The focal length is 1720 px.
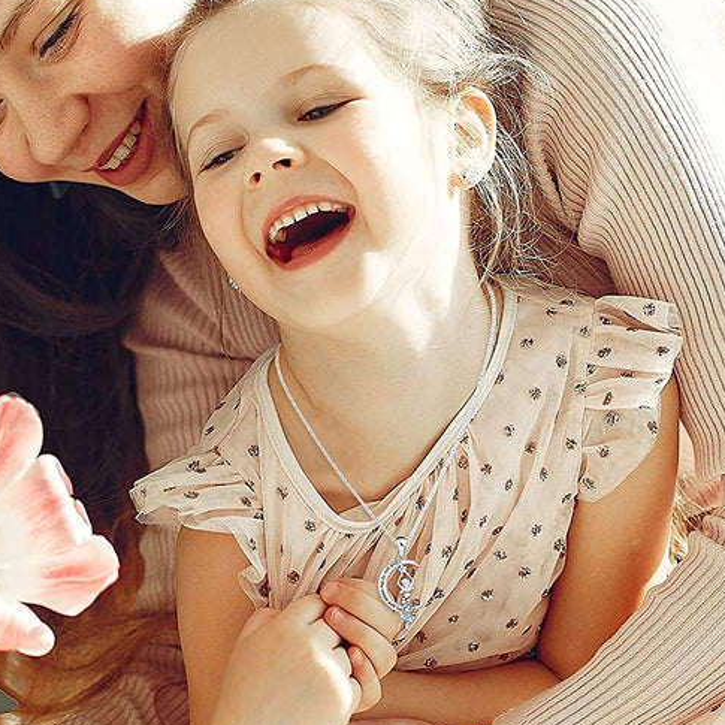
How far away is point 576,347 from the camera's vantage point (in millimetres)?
1080

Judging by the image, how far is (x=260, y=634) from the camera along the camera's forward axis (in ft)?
3.31

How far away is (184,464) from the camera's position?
1104 mm

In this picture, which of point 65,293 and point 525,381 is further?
point 65,293

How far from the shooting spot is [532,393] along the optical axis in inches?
42.4

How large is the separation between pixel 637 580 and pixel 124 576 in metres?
0.43

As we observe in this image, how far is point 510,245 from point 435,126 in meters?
0.12

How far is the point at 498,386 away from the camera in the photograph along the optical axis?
1083mm

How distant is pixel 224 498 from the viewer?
42.4 inches

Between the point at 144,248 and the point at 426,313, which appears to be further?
the point at 144,248

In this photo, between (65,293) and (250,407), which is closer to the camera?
(250,407)

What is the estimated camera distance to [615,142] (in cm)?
106

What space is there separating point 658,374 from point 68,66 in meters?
0.42

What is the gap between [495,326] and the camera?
3.59 feet

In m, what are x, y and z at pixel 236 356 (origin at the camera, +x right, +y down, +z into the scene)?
(-0.09, 0.00, 1.28)

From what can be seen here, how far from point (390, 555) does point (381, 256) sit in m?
0.21

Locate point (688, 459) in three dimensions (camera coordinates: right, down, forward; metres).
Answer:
(0.22, 0.07, 1.19)

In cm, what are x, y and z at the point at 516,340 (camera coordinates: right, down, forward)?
(10, -1, 109)

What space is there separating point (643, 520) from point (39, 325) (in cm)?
50

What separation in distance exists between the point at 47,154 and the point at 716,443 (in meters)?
0.46

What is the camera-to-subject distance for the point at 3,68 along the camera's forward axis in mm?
1091
